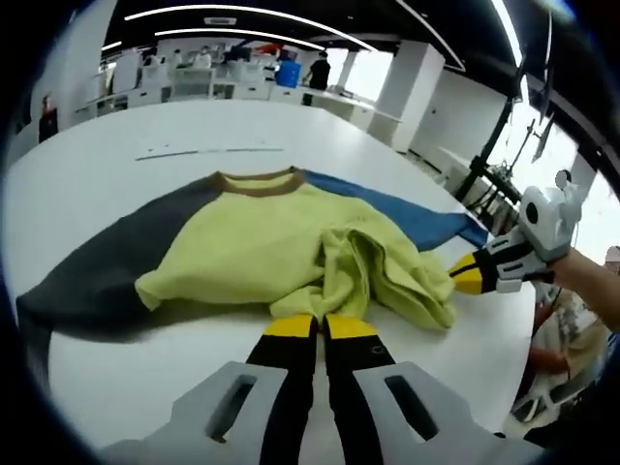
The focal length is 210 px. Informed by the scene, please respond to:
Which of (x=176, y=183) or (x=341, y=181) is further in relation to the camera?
(x=341, y=181)

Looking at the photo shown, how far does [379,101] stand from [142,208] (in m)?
4.850

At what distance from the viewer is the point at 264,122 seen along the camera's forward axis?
510 millimetres

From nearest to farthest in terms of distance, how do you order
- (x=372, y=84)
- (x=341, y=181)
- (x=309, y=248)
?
(x=309, y=248)
(x=341, y=181)
(x=372, y=84)

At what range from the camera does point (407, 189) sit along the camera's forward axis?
1.382 feet

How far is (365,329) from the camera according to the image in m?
0.090

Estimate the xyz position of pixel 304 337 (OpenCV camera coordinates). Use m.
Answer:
(-0.006, 0.049, 0.083)

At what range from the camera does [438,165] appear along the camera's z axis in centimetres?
399.2

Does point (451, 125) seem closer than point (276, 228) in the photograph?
No

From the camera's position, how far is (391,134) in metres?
3.661

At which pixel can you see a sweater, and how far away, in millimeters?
[252,232], 192 millimeters

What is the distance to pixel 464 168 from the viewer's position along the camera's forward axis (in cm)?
153.5

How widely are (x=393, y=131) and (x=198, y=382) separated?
4372mm

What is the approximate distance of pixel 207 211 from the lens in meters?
0.200

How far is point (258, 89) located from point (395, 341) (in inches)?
94.66

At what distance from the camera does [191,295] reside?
4.50 inches

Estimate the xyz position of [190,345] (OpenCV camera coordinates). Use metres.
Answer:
(-0.089, 0.081, 0.106)

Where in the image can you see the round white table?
[107, 145]

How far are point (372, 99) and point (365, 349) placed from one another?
219.00 inches
